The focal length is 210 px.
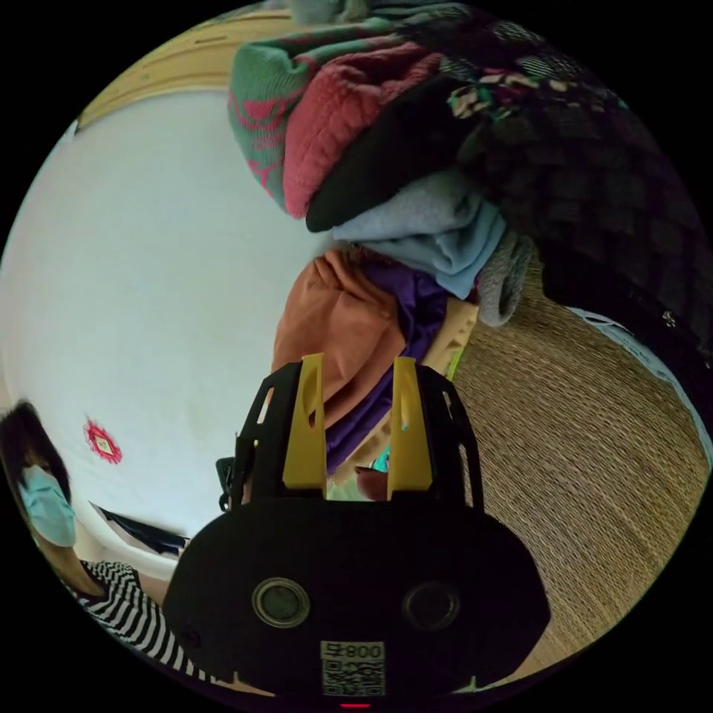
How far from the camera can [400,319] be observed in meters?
0.22

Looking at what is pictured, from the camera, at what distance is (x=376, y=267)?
0.28 m

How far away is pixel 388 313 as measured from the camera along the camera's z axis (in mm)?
213

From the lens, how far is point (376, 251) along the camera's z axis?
288 mm

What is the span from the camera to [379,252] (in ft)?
0.92

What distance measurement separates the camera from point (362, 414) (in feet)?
0.77
